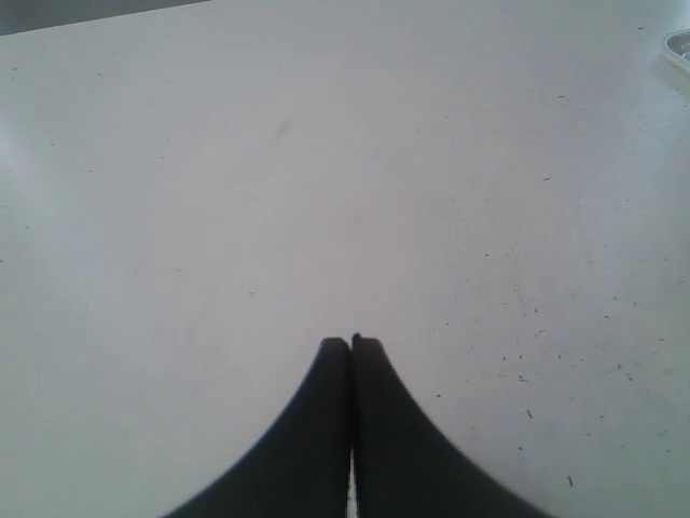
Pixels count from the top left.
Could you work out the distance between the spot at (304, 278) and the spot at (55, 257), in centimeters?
About 16.2 centimeters apart.
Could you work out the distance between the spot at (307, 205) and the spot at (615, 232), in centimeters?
About 18.7 centimeters apart.
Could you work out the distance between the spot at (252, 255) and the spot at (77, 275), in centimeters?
About 10.7 centimeters apart.
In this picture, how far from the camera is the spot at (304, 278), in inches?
Around 12.1 inches.
